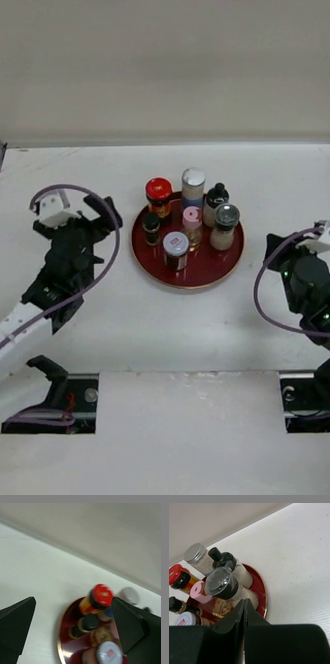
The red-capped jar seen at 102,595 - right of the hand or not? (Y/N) Y.
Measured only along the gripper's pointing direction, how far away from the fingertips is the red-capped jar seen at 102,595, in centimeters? About 11.4 centimeters.
